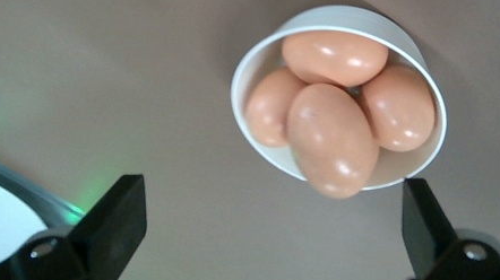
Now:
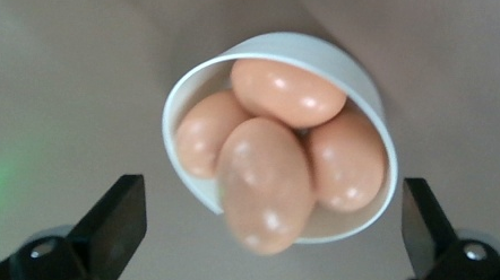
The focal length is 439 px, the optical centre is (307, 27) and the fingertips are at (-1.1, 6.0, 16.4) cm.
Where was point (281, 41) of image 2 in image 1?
[320, 14]
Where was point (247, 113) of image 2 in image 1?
[303, 83]
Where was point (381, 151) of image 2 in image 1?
[429, 94]
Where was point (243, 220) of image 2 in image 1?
[319, 172]
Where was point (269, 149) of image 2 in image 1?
[329, 110]
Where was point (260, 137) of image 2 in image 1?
[319, 101]
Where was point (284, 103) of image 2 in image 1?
[334, 67]
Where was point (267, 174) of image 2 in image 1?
[331, 131]
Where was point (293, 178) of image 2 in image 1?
[355, 130]
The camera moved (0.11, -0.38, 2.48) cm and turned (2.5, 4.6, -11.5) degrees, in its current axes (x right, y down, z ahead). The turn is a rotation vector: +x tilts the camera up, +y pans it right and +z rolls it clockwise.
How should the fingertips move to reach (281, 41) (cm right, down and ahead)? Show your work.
Match in image 1: (320, 14)
Lens distortion: small
Corrected for the turn = (320, 14) rotated by (-2.5, -4.6, 11.5) degrees = (285, 32)
Disparity in y = 32 - 41 = -9 px, too small to triangulate
Depth ~ 21.3 cm
Right of the camera = (x - centre x) * depth / focal length = (281 - 307) * 21.3 / 439 = -1.3 cm
Down from the camera = (y - centre y) * depth / focal length = (41 - 27) * 21.3 / 439 = 0.7 cm
From the fingertips = (right, down, depth) - fingertips = (-1.3, 0.7, 21.3) - (-1.1, 6.0, 16.4) = (-0.2, -5.3, 4.9) cm
Between the fingers? no
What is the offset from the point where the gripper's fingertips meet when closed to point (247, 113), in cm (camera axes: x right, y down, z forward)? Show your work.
Match in image 1: (303, 83)
Lens distortion: small
Corrected for the turn = (303, 83) rotated by (-2.5, -4.6, 11.5) degrees = (255, 97)
Disparity in y = 97 - 113 = -16 px
Pixels from centre = 97 - 27 = 70 px
Depth = (focal length * move down - pixels from centre * move ahead) / disparity = (439 * (-0.38) - 70 * 2.48) / (-16) = (-166.82 - 173.6) / (-16) = -340.42 / (-16) = 21.3 cm
Right of the camera = (x - centre x) * depth / focal length = (247 - 307) * 21.3 / 439 = -2.9 cm
Down from the camera = (y - centre y) * depth / focal length = (113 - 27) * 21.3 / 439 = 4.2 cm
From the fingertips = (right, down, depth) - fingertips = (-2.9, 4.2, 21.3) - (-1.1, 6.0, 16.4) = (-1.8, -1.8, 4.9) cm
Between the fingers? no
